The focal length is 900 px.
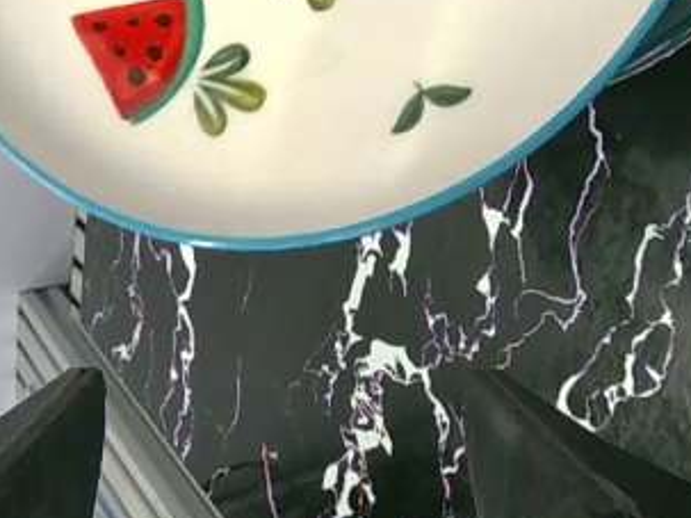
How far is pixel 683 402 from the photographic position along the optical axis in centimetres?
22.7

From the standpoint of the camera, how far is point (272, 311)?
0.366 m

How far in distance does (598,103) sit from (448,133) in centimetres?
5.7

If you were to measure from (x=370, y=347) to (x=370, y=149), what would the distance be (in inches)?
5.01

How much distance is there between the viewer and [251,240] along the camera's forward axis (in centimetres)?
20.0

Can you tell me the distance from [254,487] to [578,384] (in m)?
0.196

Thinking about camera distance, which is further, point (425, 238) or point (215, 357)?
point (215, 357)

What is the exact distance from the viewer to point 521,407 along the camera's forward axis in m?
0.120

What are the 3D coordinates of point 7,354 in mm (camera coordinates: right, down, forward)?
(-248, 70, 641)

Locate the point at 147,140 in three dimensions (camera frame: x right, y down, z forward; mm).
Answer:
(-49, -29, 220)

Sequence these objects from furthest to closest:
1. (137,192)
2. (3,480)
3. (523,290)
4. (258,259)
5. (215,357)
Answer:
(215,357)
(258,259)
(523,290)
(137,192)
(3,480)

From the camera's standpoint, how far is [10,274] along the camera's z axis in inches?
23.76

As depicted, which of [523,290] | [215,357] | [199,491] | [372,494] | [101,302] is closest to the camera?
[523,290]

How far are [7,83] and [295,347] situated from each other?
6.71 inches

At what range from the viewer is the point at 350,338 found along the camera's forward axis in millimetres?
329

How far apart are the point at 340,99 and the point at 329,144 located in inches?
0.44

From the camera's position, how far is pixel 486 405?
0.133 m

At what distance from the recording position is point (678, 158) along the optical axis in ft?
0.712

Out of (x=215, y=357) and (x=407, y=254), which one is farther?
(x=215, y=357)

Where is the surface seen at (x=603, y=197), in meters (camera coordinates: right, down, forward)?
(0.066, -0.016, 0.235)

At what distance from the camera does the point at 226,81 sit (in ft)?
0.718

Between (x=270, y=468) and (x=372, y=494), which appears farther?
(x=270, y=468)

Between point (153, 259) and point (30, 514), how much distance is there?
1.129 feet
